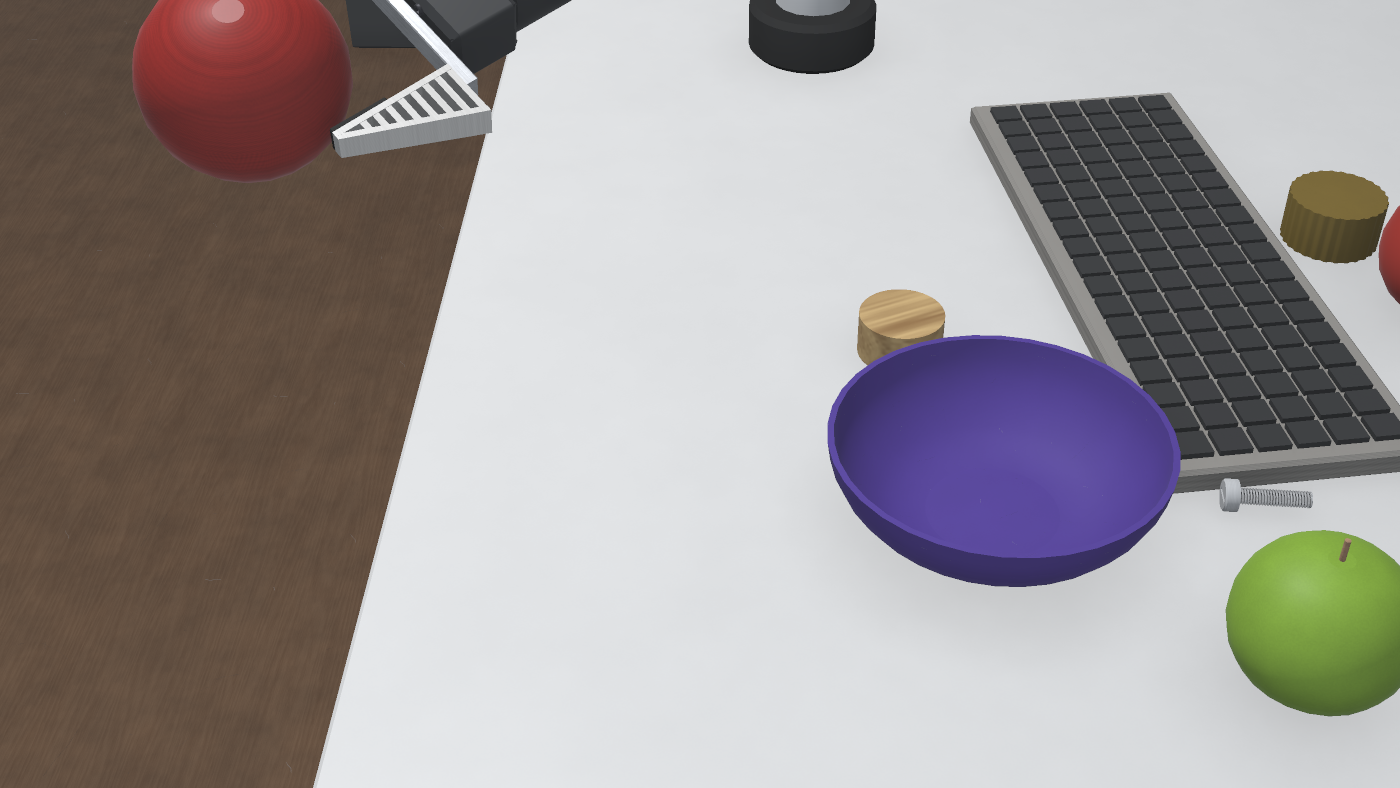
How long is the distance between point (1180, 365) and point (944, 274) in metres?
0.15

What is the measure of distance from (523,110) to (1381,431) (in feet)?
1.84

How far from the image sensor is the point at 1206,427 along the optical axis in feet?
2.65

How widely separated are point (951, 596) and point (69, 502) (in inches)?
52.32

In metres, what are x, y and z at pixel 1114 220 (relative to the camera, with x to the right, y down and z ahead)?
(0.232, -0.097, 0.951)

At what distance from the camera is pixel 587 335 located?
899 millimetres

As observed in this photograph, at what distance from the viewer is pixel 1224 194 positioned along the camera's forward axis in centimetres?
97.2

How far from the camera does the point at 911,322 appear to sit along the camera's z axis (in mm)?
865

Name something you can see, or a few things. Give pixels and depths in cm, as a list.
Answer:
- keyboard (1189, 292): 89.5 cm
- cylinder (897, 322): 86.5 cm

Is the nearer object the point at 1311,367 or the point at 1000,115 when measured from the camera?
the point at 1311,367

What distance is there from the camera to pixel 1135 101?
106.0 cm

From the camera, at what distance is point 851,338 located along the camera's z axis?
0.89m

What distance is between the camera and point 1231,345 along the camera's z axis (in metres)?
0.86

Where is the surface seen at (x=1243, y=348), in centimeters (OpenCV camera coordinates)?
(27.4, -2.3, 85.6)

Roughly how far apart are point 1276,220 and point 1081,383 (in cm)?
25.2

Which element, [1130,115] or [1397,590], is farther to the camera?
[1130,115]

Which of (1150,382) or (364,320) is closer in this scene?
(1150,382)

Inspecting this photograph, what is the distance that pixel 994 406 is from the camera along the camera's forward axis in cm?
81.9
